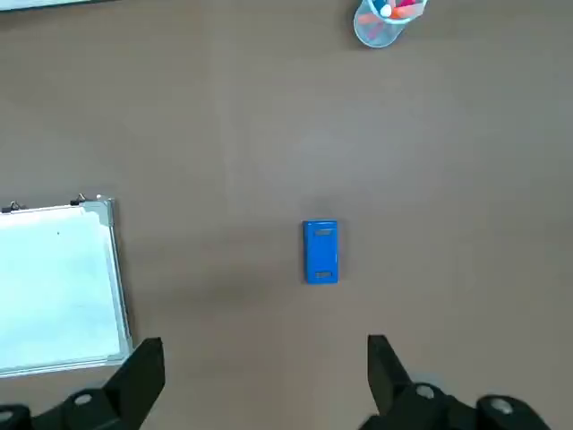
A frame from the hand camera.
<question>how much to nudge the hand left or right for the blue eraser at pixel [320, 232]</question>
<answer>It's 6.3cm to the right.</answer>
<question>How far away along the pointing direction is the blue eraser at pixel [320, 232] from the gripper fingertips?</question>
<answer>Around 43.3cm forward.</answer>
